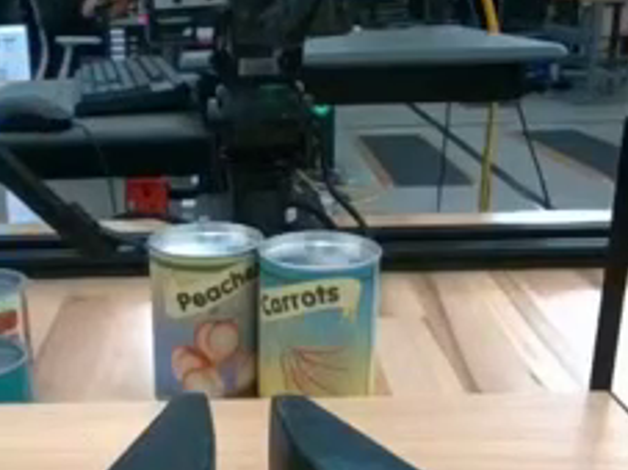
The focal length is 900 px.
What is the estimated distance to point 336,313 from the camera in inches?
18.84

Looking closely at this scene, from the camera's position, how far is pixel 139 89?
1175 mm

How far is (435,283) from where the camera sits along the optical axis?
29.16 inches

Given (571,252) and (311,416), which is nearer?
(311,416)

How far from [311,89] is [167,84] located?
0.706ft

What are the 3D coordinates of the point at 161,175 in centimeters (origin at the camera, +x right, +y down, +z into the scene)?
(-18.2, -7.0, 105.0)

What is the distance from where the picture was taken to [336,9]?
568mm

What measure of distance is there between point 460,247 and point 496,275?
38 millimetres

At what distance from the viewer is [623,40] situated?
4844 mm

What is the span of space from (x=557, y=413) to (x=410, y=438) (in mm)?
75

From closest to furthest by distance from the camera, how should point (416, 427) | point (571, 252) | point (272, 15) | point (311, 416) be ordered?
1. point (311, 416)
2. point (416, 427)
3. point (272, 15)
4. point (571, 252)

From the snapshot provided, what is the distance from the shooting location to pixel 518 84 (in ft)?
3.78

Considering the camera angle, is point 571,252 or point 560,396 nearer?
point 560,396

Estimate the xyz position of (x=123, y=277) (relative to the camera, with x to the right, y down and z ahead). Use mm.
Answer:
(-162, 36, 744)

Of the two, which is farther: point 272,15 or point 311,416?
point 272,15

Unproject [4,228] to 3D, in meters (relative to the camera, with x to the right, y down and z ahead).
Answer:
(-0.297, -0.007, 0.826)

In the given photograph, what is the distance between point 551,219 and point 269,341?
0.45 metres

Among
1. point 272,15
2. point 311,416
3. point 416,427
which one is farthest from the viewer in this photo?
point 272,15

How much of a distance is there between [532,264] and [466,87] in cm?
41.2

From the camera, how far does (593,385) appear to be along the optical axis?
46.3 cm

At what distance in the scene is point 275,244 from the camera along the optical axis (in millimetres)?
510

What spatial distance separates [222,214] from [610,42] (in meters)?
4.47

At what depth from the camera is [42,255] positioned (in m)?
0.74
